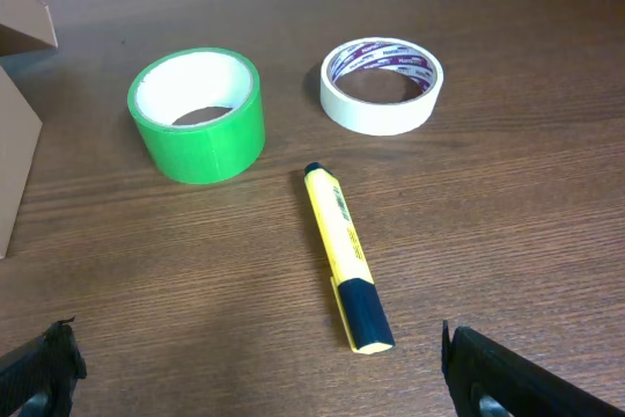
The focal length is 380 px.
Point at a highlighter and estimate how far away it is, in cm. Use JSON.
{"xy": [355, 293], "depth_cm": 18.6}
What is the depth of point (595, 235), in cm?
22.0
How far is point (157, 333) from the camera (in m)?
0.209
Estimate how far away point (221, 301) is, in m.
0.216
